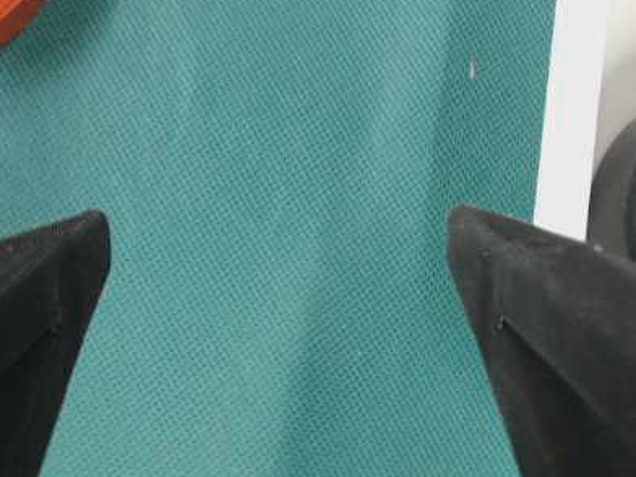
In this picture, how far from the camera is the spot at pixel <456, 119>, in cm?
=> About 25.1 centimeters.
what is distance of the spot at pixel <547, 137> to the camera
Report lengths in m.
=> Around 0.214 meters.
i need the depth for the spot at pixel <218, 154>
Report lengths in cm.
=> Looks like 24.0 centimeters.
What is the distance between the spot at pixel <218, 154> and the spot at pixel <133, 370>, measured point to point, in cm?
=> Best guess: 5.2 centimeters.
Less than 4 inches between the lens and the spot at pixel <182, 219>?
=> No
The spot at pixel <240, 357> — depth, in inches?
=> Close to 9.4 inches.
